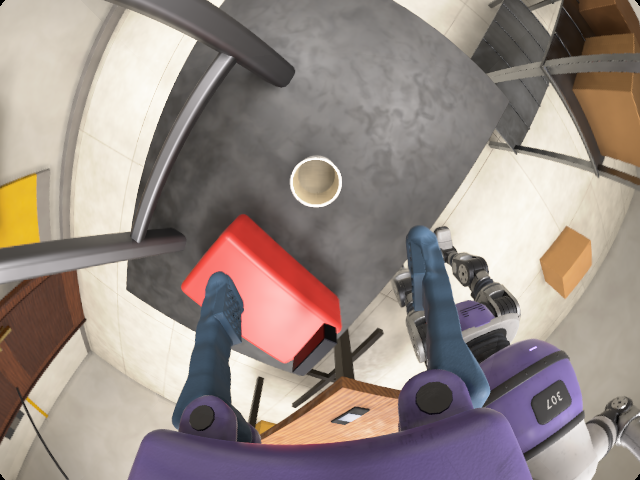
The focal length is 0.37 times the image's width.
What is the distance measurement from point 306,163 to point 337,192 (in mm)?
86

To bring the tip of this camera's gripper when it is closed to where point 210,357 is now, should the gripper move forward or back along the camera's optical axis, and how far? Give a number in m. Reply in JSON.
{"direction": "back", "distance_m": 0.056}

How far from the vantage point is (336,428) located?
0.876 metres

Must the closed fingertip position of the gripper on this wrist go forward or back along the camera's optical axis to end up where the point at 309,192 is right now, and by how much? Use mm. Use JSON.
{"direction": "forward", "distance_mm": 251}

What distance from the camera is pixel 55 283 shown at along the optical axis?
110.1 centimetres

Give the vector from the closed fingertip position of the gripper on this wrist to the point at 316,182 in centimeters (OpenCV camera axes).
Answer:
(-0.5, -11.1, 24.7)

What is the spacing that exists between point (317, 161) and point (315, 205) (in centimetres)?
8.5

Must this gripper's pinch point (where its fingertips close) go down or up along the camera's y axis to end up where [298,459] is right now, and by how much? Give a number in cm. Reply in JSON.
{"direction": "down", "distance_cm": 2.2}

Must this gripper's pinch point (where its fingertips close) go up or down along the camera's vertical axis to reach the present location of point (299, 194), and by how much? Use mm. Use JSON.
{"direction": "up", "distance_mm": 83}

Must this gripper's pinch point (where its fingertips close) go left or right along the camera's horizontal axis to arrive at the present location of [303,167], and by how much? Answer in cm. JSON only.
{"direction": "left", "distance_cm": 2.6}

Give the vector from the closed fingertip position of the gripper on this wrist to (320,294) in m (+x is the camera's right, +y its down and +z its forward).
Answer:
(0.002, 0.080, 0.285)

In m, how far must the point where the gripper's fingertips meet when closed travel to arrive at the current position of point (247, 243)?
0.235

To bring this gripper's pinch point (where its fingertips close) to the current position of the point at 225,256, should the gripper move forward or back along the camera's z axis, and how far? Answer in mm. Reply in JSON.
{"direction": "forward", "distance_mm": 197}

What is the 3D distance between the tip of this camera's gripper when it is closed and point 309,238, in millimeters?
296

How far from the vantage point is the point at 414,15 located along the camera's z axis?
0.843 feet

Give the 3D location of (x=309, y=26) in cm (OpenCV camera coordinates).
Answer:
(-1.7, -34.3, 27.6)

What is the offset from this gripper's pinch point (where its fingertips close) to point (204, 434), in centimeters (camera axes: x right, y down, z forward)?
(-3.1, 3.6, -9.0)

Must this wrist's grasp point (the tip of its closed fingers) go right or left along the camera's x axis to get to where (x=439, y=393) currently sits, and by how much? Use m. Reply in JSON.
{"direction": "right", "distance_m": 0.030}

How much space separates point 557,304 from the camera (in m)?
1.616

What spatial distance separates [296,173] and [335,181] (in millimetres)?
62
